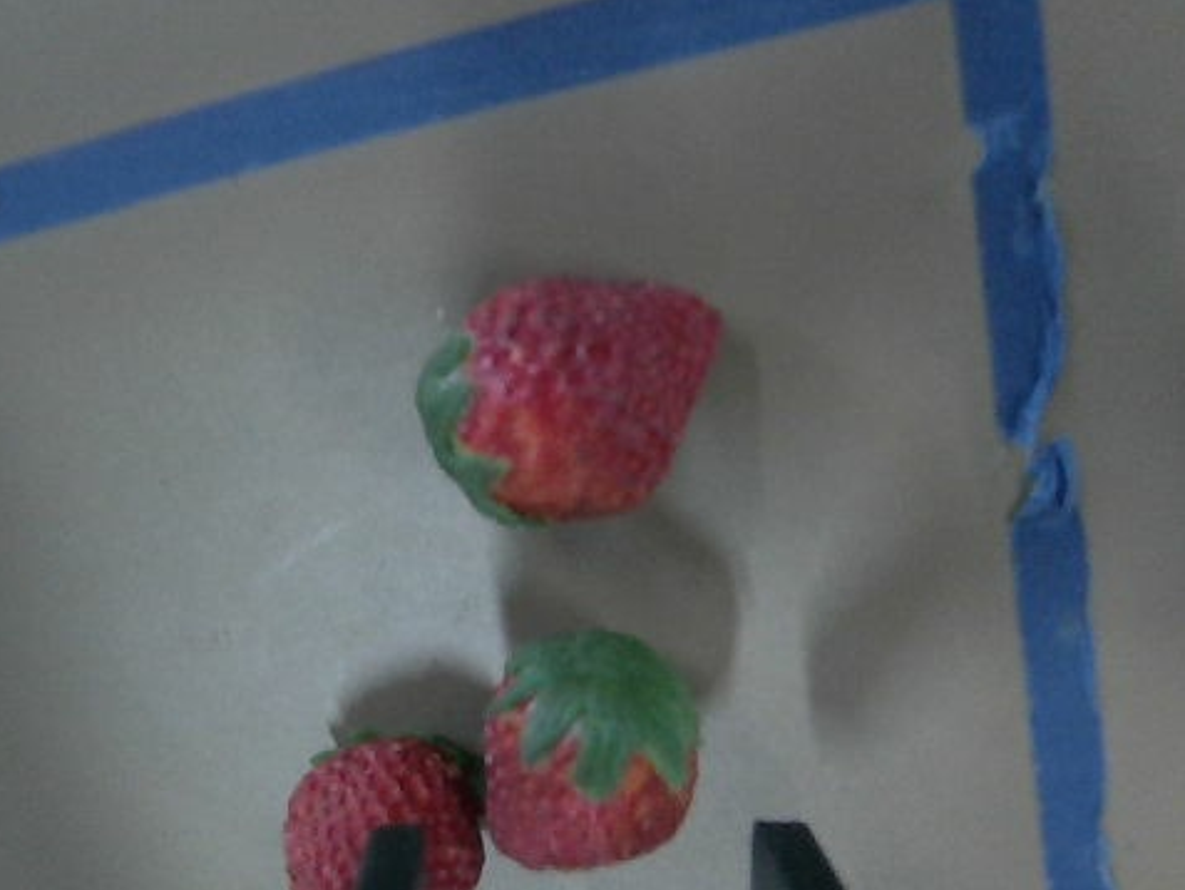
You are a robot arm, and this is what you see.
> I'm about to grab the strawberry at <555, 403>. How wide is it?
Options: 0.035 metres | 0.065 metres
0.035 metres
